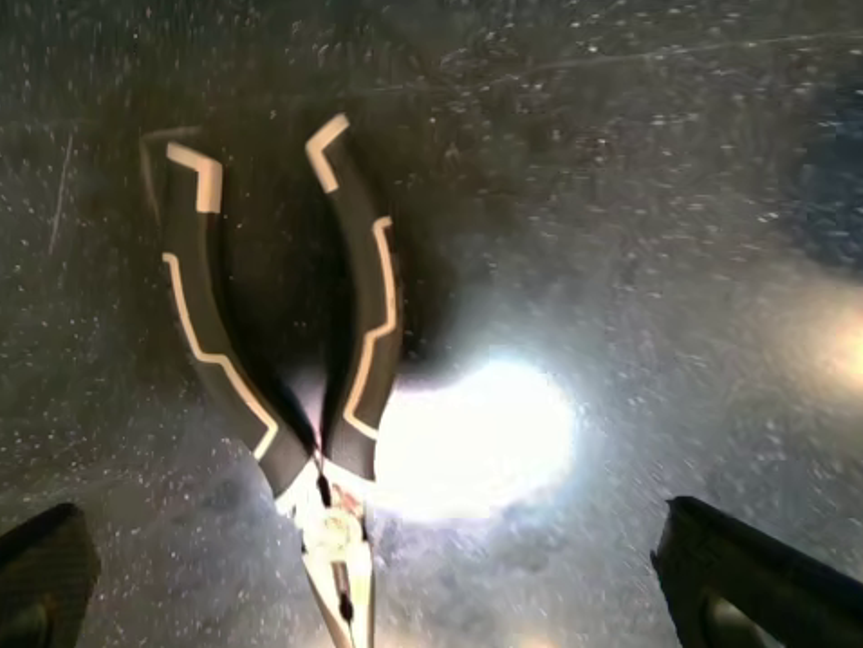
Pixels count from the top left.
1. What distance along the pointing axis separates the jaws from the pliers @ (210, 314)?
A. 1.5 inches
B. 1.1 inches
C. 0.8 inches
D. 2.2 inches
D.
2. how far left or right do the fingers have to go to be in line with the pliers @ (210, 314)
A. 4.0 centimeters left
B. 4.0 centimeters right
A.
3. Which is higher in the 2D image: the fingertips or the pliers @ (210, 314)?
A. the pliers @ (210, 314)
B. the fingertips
A.
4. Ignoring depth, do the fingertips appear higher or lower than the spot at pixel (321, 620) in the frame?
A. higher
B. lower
A.
